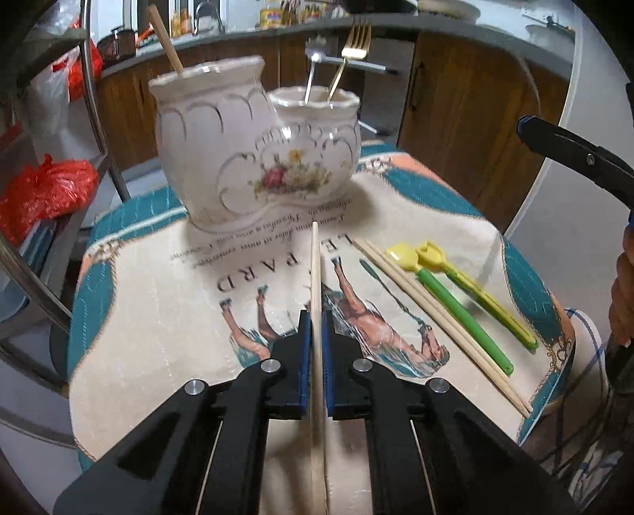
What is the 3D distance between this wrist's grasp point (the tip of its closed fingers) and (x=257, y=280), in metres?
0.06

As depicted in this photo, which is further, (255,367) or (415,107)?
(415,107)

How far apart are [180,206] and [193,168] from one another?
0.10 metres

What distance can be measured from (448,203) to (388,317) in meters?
0.17

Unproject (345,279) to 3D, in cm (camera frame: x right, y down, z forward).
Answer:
(2.2, 1.3, 17.0)

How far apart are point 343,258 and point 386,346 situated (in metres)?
0.07

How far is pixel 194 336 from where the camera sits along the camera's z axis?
0.440 feet

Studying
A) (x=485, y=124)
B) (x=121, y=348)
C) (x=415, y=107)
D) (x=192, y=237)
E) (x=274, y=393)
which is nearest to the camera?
(x=274, y=393)

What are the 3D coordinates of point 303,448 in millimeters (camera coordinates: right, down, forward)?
(-5, 95, 97)

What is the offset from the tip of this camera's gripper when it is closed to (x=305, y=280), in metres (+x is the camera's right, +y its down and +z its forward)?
(-0.005, -0.021, 0.037)

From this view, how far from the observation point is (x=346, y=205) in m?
0.23

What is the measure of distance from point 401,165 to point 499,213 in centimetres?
32.6

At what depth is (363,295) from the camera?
0.16m

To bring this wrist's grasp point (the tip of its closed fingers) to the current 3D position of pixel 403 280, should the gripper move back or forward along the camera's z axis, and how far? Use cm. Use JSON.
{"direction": "forward", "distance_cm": 4.0}

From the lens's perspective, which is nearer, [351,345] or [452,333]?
[351,345]

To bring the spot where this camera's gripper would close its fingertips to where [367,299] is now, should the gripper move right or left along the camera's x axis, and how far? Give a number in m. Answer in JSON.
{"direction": "right", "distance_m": 0.036}

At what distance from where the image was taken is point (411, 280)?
0.555 ft

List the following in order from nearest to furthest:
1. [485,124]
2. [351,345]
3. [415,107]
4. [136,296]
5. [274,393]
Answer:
[274,393]
[351,345]
[136,296]
[485,124]
[415,107]

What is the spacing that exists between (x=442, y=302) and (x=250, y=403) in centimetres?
14.5

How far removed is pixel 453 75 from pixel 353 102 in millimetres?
464

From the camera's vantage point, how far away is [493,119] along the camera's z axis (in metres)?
0.34

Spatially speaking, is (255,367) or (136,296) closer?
(255,367)

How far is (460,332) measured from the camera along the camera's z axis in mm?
140

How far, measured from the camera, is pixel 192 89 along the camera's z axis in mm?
102

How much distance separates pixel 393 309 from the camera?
0.506 ft

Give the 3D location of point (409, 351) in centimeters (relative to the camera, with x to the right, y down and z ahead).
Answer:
(5.9, 5.6, 13.4)

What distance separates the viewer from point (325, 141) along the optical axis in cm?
16.6
